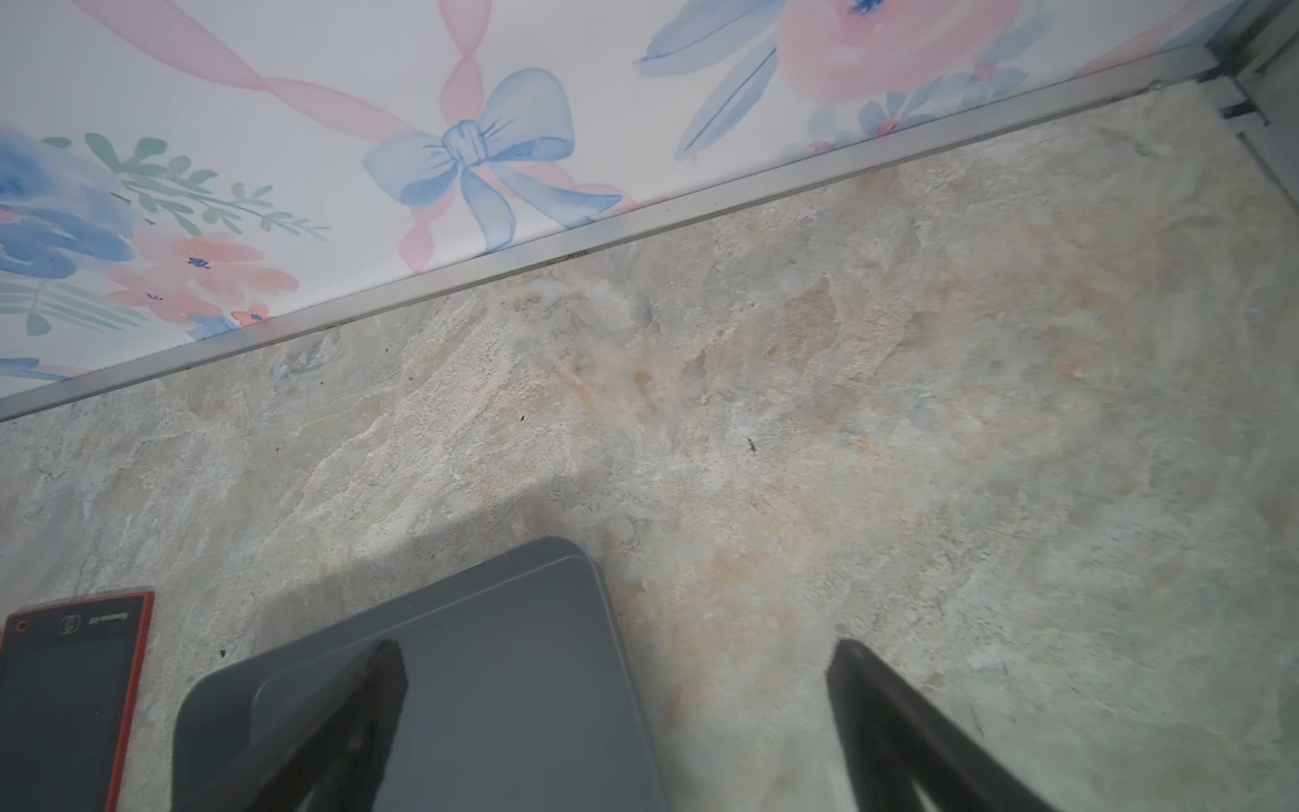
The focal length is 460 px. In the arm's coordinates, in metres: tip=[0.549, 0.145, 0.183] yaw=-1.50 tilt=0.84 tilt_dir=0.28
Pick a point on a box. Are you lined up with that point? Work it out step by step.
Box: pixel (505, 666)
Going straight down, the gripper lands at: (691, 618)
Offset right in the image: about -0.105 m
Offset up in the image: about -0.026 m
Image right, in the arm's axes = (cos(yaw), sin(yaw)) = (cos(-1.50), sin(-1.50)) = (0.071, -0.997)
Image up, in the arm's axes = (-sin(yaw), cos(yaw)) = (0.997, 0.071)
Move = offset right * image right + offset up * image up = -0.105 * (0.071, -0.997) + (-0.026) * (0.997, 0.071) = (-0.033, 0.103) m
Target = tip + move = (0.549, 0.145) + (-0.033, 0.103) = (0.516, 0.248) m
Distance to move = sqrt((-0.033)^2 + 0.103^2) = 0.108 m
Lined up (within 0.02 m)? 0.108 >= 0.02, so no
